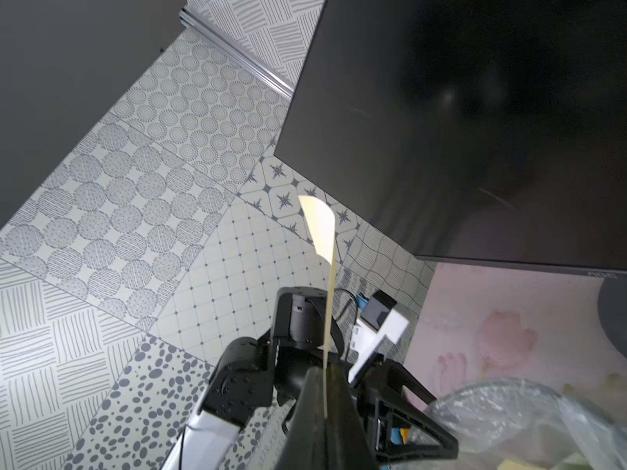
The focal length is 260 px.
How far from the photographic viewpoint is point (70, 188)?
57.8 centimetres

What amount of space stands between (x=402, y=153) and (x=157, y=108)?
0.647 m

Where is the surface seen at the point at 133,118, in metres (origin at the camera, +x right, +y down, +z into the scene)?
(-0.427, -0.260, 0.636)

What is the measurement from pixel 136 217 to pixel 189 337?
28.0 centimetres

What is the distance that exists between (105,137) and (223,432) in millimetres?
637

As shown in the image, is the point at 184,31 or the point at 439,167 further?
the point at 184,31

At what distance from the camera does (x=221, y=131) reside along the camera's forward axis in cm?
69.5

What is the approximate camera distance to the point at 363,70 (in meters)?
0.206

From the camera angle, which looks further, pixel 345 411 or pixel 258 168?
pixel 258 168

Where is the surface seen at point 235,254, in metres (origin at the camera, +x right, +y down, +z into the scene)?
(-0.191, 0.045, 0.658)

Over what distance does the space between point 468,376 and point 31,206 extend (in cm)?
94.5

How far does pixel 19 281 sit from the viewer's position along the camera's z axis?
0.534 m

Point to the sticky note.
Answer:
(326, 252)

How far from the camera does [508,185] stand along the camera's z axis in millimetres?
229

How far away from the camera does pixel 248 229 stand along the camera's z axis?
677mm

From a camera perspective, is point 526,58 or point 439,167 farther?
point 439,167

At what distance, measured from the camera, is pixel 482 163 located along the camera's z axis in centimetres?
22.3

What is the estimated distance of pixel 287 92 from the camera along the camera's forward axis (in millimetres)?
750
